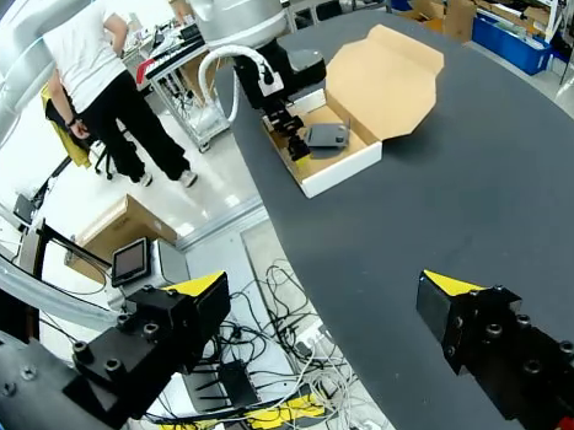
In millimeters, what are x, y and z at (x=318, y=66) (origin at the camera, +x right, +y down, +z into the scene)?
(37, -193, 297)

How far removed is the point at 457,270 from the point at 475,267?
27mm

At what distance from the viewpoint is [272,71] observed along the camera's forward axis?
0.25 m

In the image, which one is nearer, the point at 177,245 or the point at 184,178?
the point at 177,245

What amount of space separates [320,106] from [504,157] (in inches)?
15.21

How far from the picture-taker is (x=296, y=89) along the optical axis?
306 mm

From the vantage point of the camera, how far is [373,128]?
39.1cm

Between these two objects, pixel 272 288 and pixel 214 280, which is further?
pixel 272 288

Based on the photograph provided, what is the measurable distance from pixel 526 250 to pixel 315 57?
40.8 centimetres

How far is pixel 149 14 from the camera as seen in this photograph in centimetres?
206.7

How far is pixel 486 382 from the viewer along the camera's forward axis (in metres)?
0.05

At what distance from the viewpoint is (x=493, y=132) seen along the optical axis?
35.1 centimetres

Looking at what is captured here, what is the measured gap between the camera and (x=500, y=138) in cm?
34.0

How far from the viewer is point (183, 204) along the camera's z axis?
1576 millimetres

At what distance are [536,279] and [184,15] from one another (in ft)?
8.82

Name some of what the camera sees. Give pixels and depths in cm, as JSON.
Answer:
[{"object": "box", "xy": [344, 170], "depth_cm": 39.2}]

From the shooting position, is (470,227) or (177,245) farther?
(177,245)

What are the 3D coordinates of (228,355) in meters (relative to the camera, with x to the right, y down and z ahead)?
(-0.264, 0.590, 0.956)
